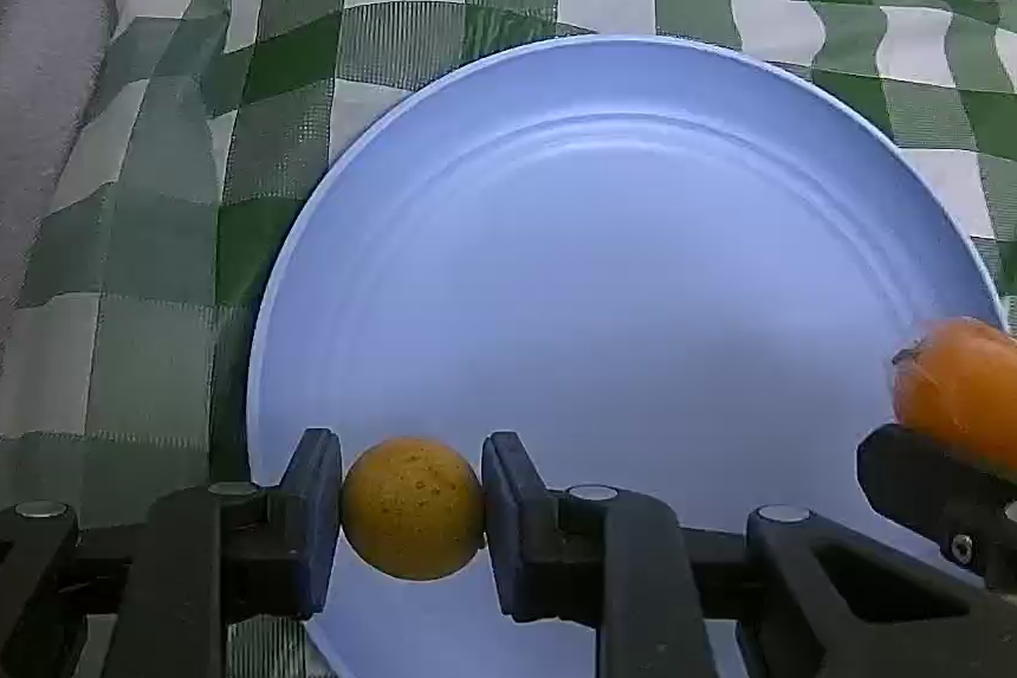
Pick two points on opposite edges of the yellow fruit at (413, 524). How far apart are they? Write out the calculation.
Physical size ≈ 2.2 cm
Edge pixels: (413, 437), (413, 581)
Size in pixels = 581 − 437 = 144 px
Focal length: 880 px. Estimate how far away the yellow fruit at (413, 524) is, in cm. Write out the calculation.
Depth = focal length × physical size ÷ size in pixels = 880 × 2.2 ÷ 144 = 13.4 cm
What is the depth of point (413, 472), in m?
0.129
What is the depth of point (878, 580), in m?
0.079
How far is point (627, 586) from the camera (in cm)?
7.9
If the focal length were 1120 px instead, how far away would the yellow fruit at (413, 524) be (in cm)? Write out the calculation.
Depth = focal length × physical size ÷ size in pixels = 1120 × 2.2 ÷ 144 = 17.1 cm
